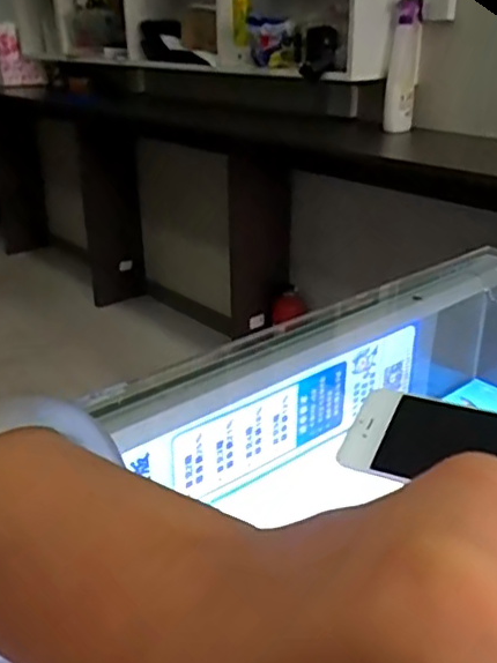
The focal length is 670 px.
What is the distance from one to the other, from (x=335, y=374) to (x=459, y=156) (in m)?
1.313

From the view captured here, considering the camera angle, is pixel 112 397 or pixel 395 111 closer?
pixel 112 397

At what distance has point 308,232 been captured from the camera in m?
2.059

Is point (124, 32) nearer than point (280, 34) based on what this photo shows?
No

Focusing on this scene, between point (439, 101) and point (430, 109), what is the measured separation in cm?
2.9

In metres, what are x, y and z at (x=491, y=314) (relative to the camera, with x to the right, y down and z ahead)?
(0.235, -0.016, 0.647)

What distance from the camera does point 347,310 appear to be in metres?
0.468

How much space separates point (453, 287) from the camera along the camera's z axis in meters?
0.517

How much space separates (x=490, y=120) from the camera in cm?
145.1

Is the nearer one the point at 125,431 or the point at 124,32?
the point at 125,431

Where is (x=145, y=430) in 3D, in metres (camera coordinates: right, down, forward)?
(-0.054, 0.052, 0.352)

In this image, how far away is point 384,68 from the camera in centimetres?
163.9

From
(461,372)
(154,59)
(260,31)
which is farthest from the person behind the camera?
(154,59)

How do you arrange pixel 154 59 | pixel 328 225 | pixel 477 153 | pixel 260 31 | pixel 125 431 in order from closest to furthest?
pixel 125 431 < pixel 477 153 < pixel 260 31 < pixel 328 225 < pixel 154 59

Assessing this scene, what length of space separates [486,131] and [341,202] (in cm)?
52.7

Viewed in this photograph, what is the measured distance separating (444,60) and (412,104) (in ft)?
0.416

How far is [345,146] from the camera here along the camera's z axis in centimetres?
192.2

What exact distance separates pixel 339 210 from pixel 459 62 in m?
0.497

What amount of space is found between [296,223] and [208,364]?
1.765 metres

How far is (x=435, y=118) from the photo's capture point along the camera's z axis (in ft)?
5.687

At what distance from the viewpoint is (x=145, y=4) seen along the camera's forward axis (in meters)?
2.331

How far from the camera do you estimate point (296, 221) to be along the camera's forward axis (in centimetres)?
210.6

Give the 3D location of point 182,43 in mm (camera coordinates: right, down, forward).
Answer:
(-224, -971, 2274)
